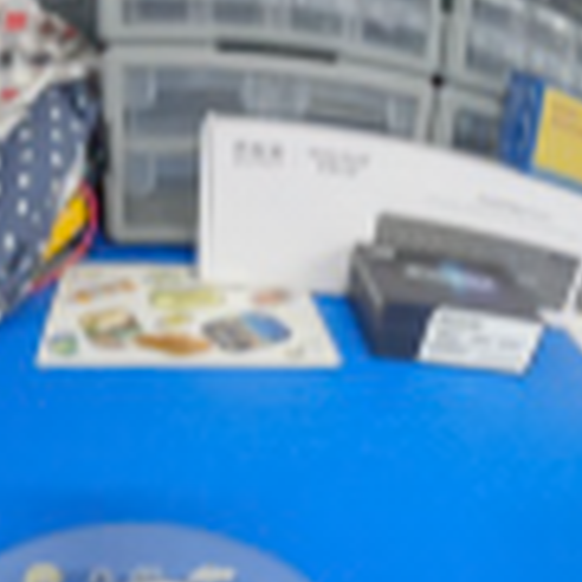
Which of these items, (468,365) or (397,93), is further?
(397,93)

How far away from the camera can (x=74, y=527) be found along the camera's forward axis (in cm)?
24.0

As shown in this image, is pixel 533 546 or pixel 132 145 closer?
pixel 533 546

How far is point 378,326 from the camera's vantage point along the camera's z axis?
0.406 metres

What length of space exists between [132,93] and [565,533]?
0.450 meters

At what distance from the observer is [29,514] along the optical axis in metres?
0.242

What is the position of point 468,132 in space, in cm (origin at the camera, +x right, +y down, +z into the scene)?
(17.0, -15.6, 49.8)

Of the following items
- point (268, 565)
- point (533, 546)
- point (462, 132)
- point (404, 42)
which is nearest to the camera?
point (268, 565)

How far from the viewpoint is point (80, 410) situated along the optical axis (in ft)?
1.037

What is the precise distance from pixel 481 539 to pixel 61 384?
0.891 ft

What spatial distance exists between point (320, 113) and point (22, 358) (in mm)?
316

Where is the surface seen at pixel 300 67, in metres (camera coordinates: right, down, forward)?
(0.018, -0.194, 0.459)

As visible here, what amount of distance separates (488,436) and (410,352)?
86mm

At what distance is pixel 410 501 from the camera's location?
296 millimetres

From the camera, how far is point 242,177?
43.2cm

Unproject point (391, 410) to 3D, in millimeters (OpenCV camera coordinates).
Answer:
(67, 75, 365)

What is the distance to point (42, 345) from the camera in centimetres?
36.8

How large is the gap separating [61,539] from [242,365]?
7.04 inches

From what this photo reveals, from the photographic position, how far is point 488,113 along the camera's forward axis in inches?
19.37

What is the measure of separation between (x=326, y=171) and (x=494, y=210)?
15.2cm

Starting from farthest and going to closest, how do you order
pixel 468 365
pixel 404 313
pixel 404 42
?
1. pixel 404 42
2. pixel 468 365
3. pixel 404 313

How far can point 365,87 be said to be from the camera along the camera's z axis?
47.2 centimetres

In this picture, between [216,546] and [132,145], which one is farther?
[132,145]
